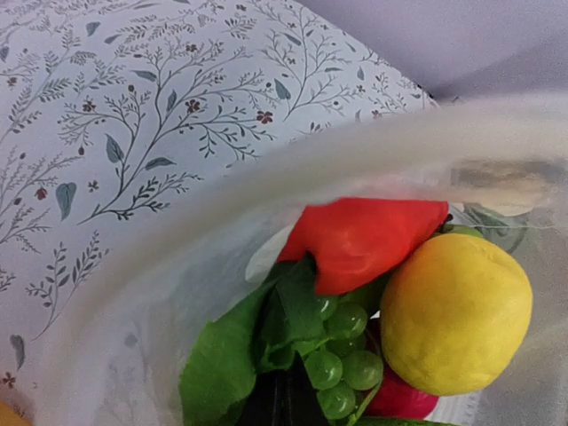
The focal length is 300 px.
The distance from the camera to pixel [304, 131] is 319 mm.
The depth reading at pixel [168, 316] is 209 mm.
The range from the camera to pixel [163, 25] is 310 mm.
